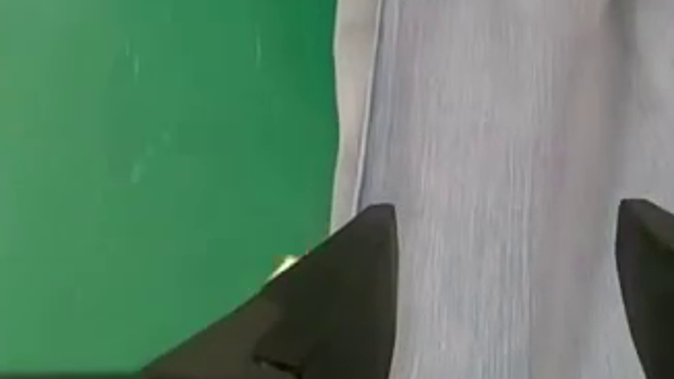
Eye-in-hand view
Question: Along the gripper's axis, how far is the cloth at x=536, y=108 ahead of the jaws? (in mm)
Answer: 167

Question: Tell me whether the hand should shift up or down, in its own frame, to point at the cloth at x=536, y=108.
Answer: down

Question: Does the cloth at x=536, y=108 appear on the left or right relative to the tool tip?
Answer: right

